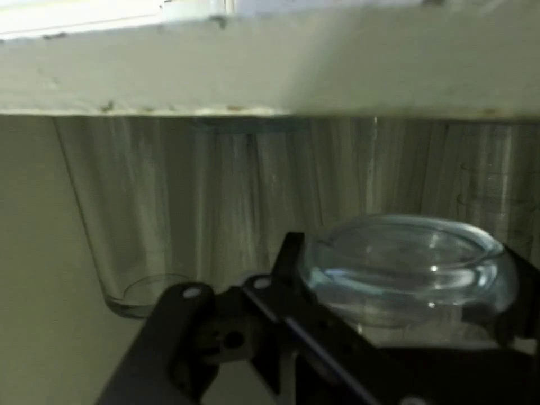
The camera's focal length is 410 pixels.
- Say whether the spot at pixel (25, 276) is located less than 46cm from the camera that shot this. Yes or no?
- yes
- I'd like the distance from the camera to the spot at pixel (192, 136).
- It's roughly 25.9cm from the lens.
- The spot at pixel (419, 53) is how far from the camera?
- About 7.3cm.
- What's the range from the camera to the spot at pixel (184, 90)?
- It's roughly 10.1cm from the lens.
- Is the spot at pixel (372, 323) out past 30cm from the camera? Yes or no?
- no
